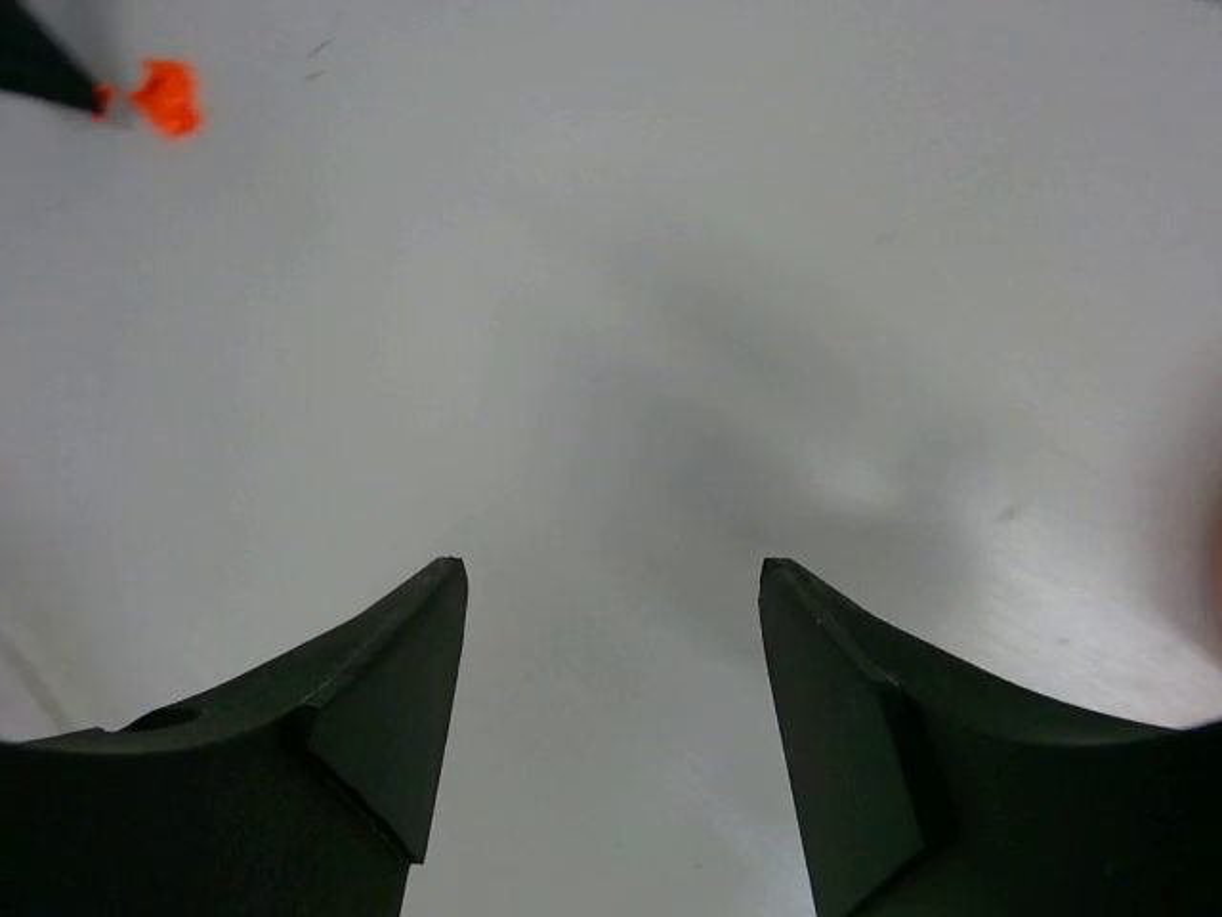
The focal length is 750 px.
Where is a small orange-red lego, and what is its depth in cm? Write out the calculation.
Position in the image: (167, 96)
Opposite edges: (166, 60), (166, 132)
Size in the image = 132 − 60 = 72 px
Real size ≈ 5.0 cm
Depth = focal length × real size ÷ size in the image = 750 × 5.0 ÷ 72 = 52.1 cm
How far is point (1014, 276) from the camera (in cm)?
32.7
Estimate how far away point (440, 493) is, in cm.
41.8
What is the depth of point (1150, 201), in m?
0.311
